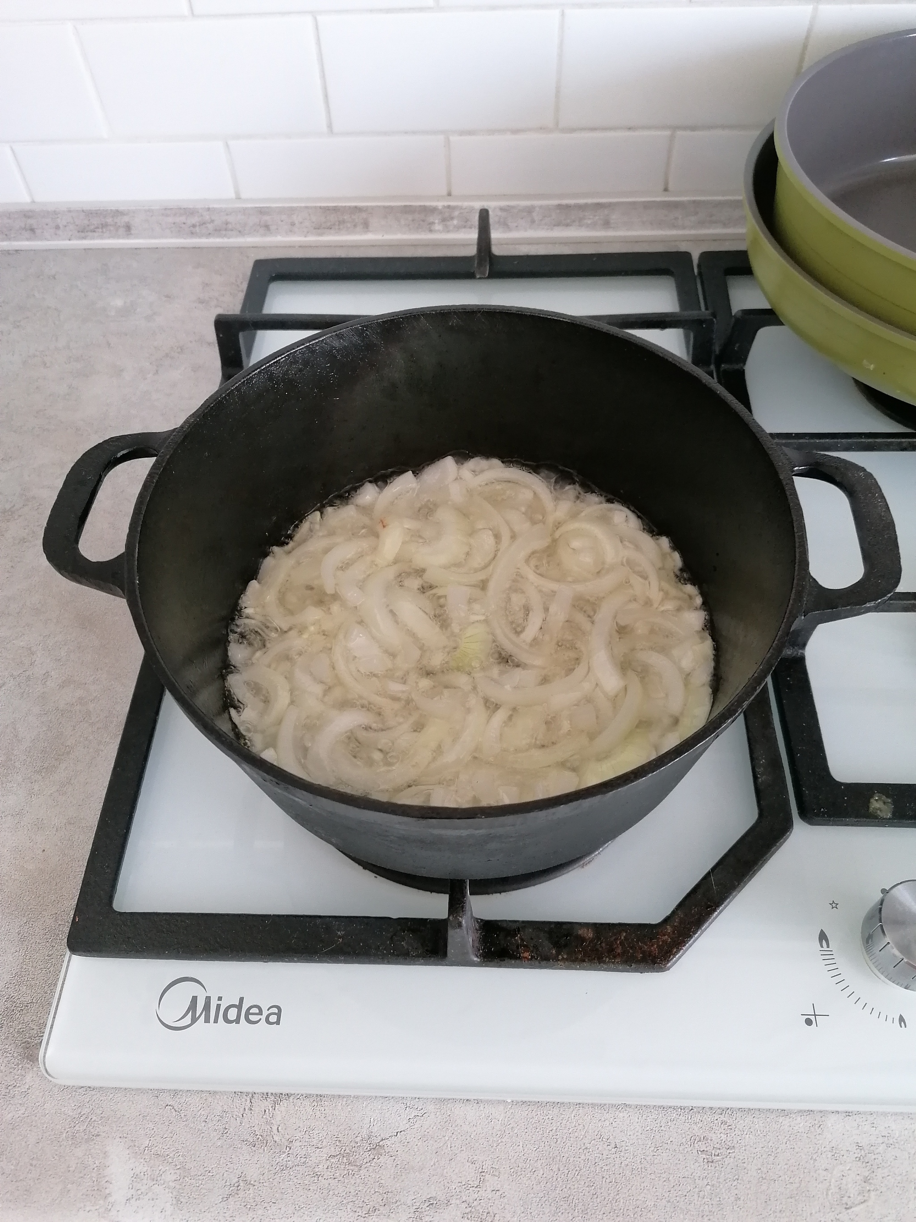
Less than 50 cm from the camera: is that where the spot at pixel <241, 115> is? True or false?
false

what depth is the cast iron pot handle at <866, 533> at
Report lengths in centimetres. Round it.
52

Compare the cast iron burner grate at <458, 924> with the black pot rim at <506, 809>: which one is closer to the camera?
black pot rim

